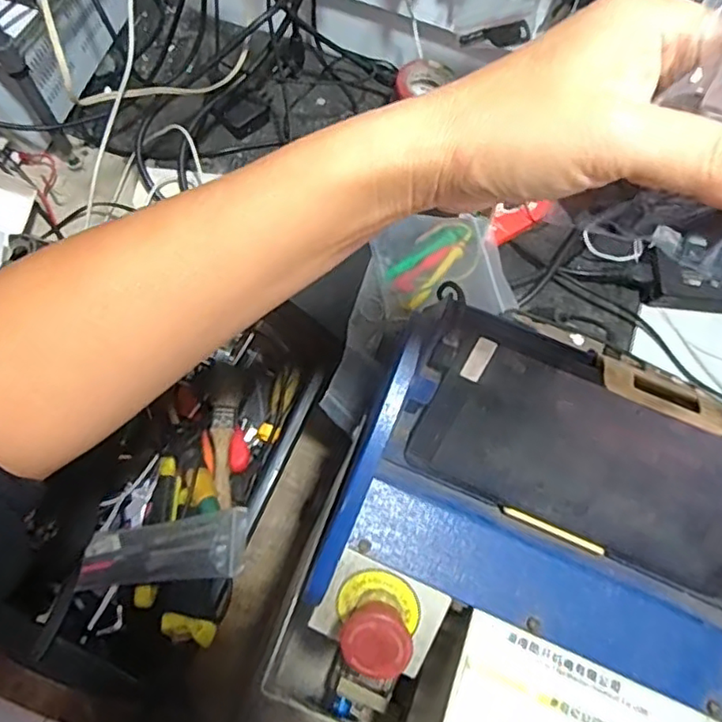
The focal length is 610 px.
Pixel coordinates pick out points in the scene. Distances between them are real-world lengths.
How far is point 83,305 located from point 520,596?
0.30 metres

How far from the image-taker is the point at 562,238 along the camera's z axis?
715 mm

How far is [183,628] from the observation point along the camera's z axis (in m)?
0.48

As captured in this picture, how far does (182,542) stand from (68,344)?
0.33 m

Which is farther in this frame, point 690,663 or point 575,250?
point 575,250

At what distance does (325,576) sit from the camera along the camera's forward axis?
35.7 cm

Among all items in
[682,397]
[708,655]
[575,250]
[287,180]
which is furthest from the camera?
[575,250]

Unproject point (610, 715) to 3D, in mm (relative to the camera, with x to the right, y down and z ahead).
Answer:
(135, 187, 380)

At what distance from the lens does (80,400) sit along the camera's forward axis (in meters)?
0.21

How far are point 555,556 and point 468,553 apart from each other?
0.05 meters

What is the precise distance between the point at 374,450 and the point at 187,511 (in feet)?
0.78

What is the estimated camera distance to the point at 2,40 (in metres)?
0.51

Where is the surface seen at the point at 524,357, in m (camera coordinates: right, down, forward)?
(0.084, -0.005, 0.326)

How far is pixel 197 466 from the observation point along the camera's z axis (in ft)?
1.76

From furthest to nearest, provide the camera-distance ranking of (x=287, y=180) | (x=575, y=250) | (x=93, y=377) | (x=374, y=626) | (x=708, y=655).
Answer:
(x=575, y=250), (x=708, y=655), (x=374, y=626), (x=93, y=377), (x=287, y=180)

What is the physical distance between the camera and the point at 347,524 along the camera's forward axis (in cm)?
35.5

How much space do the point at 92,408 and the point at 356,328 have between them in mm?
306

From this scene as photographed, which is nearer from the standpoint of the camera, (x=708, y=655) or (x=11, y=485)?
(x=11, y=485)

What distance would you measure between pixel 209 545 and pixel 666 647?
30.8 cm

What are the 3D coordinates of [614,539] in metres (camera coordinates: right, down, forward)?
(0.148, 0.099, 0.391)

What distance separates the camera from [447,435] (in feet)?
1.25

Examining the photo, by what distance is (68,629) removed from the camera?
1.789 ft

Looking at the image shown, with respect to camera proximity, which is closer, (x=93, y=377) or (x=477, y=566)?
(x=93, y=377)
